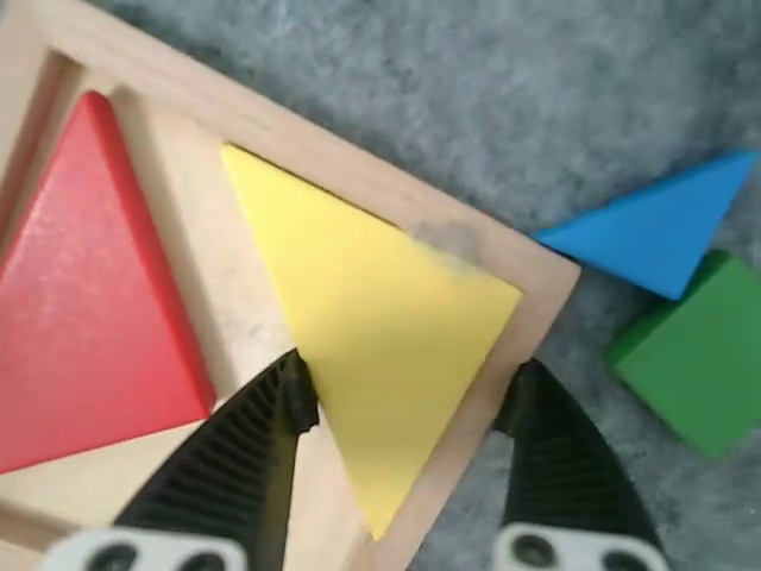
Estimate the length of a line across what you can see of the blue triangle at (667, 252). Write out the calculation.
Physical size ≈ 2.3 cm
Endpoints: (642, 189), (683, 291)
Apparent size = √((683 − 642)² + (291 − 189)²) = 110 px
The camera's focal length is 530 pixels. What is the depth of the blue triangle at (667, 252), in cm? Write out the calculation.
Distance from the camera = focal length × physical size / apparent size = 530 × 2.3 / 110 = 11.1 cm
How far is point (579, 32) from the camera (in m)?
0.110
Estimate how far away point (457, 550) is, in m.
0.140
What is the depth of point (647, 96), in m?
0.115
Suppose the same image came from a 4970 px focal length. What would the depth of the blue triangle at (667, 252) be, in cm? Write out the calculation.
Distance from the camera = focal length × physical size / apparent size = 4970 × 2.3 / 110 = 103.9 cm
